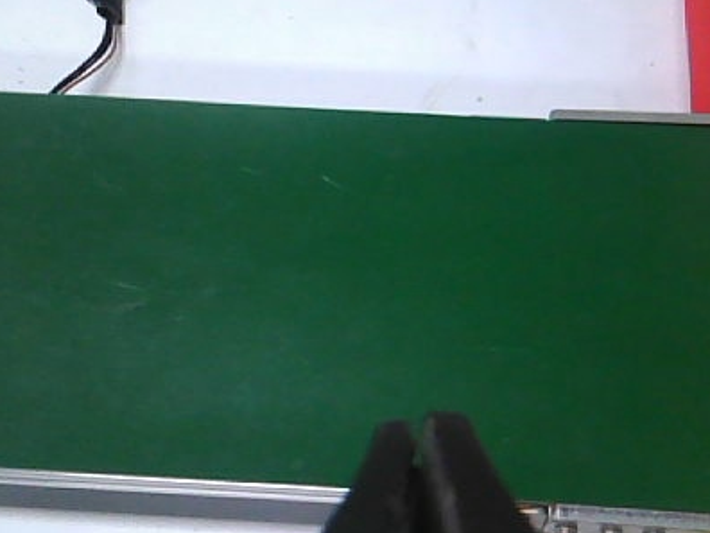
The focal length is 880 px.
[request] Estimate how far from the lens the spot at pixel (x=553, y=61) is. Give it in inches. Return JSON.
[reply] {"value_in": 17.4}
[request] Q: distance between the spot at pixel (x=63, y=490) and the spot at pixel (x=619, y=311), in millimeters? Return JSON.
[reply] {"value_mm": 203}
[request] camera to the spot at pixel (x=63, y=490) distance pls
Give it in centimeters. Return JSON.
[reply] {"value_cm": 31.4}
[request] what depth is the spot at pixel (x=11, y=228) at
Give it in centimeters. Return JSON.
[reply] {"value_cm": 34.2}
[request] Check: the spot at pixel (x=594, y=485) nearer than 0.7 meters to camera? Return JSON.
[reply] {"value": true}
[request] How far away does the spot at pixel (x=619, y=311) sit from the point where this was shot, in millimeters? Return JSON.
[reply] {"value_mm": 309}
